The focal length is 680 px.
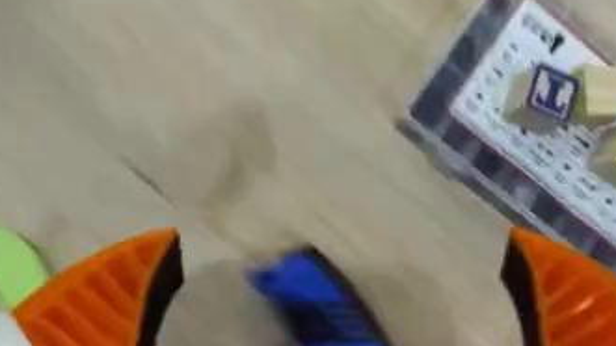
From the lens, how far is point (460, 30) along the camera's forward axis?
0.417 m

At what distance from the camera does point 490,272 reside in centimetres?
43.5

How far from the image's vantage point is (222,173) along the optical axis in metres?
0.408

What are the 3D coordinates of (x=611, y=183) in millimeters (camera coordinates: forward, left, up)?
(422, -190, -7)

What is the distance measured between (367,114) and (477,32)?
83 mm

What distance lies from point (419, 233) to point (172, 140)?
0.534 feet

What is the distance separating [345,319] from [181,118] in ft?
0.498

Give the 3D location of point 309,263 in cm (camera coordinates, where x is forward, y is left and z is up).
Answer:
(37.7, -0.1, -5.0)

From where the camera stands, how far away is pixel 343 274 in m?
0.390

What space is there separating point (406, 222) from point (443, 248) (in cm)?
3.0

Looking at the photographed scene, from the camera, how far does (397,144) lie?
0.433 metres

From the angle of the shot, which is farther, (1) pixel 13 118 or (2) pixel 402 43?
(2) pixel 402 43

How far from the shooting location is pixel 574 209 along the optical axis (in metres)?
0.417

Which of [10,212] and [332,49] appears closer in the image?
[10,212]

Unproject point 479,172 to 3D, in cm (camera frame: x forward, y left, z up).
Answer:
(40.5, -10.2, 0.0)

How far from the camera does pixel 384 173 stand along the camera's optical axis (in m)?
0.429

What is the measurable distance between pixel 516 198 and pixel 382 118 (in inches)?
3.80

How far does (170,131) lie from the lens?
0.404 meters

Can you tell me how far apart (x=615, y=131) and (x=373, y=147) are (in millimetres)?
147

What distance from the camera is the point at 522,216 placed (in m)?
0.415
